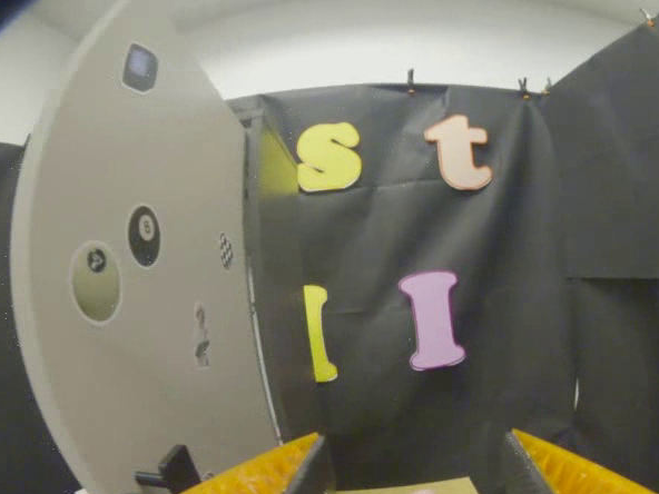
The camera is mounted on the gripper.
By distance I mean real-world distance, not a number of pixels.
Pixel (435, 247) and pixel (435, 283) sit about 12 centimetres from each other.
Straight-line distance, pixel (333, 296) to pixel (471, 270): 40 centimetres.
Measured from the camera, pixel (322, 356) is 99 centimetres away.
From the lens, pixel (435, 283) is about 98 centimetres away.
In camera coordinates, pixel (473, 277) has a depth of 97 centimetres.
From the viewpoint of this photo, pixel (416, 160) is 104 centimetres away.
